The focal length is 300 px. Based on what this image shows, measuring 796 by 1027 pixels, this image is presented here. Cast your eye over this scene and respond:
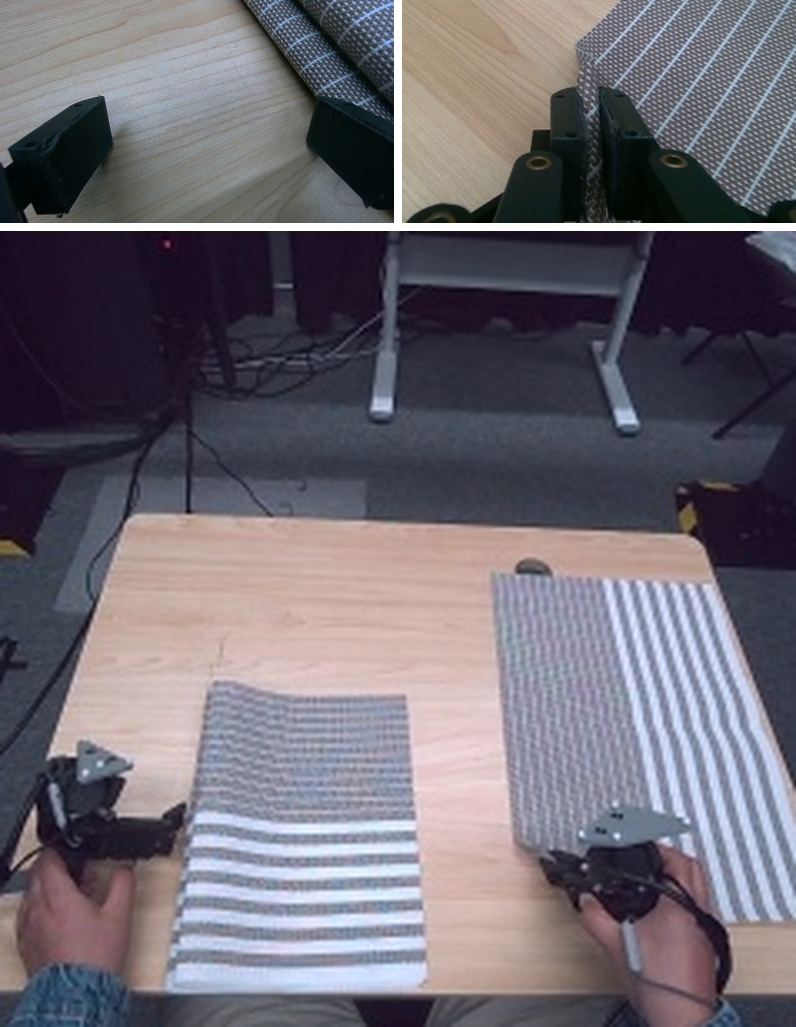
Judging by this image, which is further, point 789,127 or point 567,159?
point 789,127

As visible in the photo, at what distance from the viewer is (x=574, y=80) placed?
124mm

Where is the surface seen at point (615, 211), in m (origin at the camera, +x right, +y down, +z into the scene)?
(0.004, 0.025, 0.079)

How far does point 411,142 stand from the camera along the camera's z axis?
11.9 cm

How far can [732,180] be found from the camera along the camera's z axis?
0.334ft

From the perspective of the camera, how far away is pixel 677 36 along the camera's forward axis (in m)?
0.130

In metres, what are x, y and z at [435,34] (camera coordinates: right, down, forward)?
(-0.080, -0.038, 0.137)

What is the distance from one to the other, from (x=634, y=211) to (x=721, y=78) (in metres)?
0.066

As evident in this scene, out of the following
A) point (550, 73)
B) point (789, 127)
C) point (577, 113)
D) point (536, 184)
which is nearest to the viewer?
point (536, 184)

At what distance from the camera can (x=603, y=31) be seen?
0.432ft

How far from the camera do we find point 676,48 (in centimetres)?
12.7

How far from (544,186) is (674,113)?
0.065 metres

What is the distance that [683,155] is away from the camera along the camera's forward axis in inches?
2.89

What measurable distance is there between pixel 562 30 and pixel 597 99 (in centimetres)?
5.2

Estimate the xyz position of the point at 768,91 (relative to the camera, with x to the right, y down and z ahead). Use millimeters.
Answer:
(61, -8, 117)

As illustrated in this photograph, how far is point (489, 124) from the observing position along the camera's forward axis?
124 mm

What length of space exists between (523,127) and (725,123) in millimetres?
76

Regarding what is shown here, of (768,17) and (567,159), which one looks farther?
(768,17)

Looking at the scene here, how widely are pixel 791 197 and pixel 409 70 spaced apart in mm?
154

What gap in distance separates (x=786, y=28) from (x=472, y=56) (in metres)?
0.136

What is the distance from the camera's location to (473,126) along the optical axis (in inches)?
4.87

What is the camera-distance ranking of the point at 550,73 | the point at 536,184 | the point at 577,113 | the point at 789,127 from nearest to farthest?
the point at 536,184, the point at 577,113, the point at 789,127, the point at 550,73
